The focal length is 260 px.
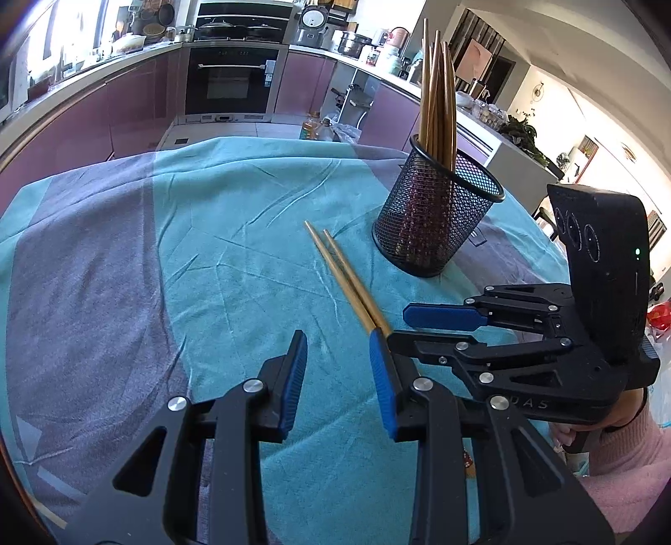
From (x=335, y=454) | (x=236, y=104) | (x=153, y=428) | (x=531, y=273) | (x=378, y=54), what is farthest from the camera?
(x=236, y=104)

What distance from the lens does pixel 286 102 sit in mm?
1927

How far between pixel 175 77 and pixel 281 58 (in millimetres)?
888

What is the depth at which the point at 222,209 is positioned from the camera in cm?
20.0

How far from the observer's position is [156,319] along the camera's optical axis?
127 mm

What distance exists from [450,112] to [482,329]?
0.197 metres

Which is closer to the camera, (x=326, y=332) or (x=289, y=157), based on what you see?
(x=326, y=332)

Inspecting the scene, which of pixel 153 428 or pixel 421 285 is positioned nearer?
pixel 153 428

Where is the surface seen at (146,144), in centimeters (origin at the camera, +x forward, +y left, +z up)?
(106.6, 112.5, 74.5)

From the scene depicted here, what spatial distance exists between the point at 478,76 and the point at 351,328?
4162 millimetres

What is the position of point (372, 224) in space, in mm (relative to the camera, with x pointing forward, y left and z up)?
(247, -34, 45)

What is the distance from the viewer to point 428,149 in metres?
0.188

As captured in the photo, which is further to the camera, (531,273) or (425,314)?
(531,273)

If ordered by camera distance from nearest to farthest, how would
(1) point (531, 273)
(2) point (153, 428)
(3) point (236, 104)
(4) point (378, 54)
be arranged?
1. (2) point (153, 428)
2. (1) point (531, 273)
3. (4) point (378, 54)
4. (3) point (236, 104)

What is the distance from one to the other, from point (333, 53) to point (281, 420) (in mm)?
2274

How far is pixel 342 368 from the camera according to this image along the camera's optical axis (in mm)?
149

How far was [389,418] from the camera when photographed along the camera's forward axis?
7.0cm

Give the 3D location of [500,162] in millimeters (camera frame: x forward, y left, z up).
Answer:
(665, -527, 352)

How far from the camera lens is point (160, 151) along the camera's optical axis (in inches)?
9.01

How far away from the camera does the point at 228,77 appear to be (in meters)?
1.545

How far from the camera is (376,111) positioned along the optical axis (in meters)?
1.215

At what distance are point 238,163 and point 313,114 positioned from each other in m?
2.246
